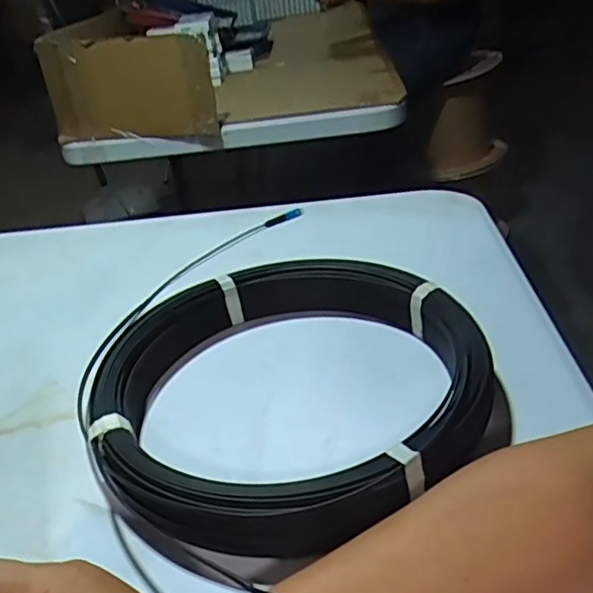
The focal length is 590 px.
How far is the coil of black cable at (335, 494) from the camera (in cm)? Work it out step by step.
Edge pixels: (89, 406), (493, 406)
Physical size: about 31.6 cm
Size in the image = 493 - 89 = 404 px
Depth = focal length * physical size / size in the image = 590 * 31.6 / 404 = 46.1 cm
